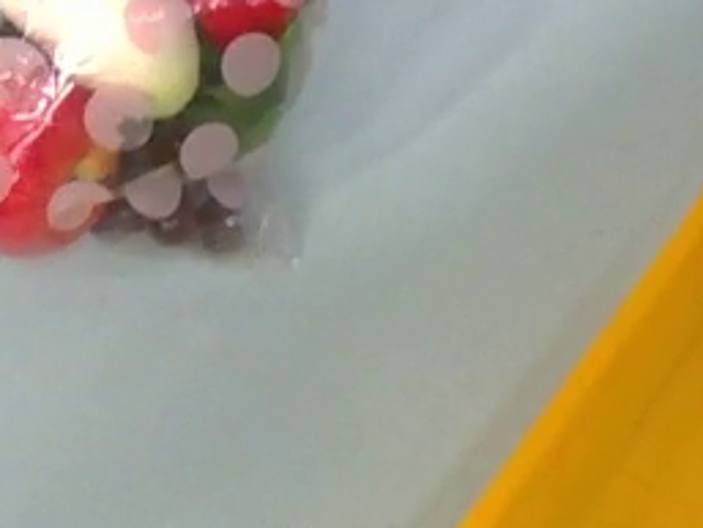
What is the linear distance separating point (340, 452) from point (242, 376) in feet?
0.201

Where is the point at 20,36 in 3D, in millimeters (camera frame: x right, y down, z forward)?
(-119, -84, 511)

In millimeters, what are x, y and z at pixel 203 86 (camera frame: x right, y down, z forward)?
(-56, -72, 534)

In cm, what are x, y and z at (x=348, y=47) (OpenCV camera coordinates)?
(0.3, -11.7, 68.9)

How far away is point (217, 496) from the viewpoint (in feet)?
1.725

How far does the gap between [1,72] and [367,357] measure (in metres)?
0.184

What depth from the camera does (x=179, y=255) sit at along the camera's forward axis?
610 mm

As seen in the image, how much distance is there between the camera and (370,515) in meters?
0.510

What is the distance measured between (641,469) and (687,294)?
8.2 cm

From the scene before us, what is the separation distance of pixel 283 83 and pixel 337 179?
84mm

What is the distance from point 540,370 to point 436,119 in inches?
6.61

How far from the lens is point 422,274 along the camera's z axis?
586 mm

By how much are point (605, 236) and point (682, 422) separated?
115 millimetres

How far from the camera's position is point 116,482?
1.759 ft

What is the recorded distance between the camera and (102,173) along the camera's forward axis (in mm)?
540

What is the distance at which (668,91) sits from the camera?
2.124ft

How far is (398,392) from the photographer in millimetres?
546

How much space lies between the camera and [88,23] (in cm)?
49.9
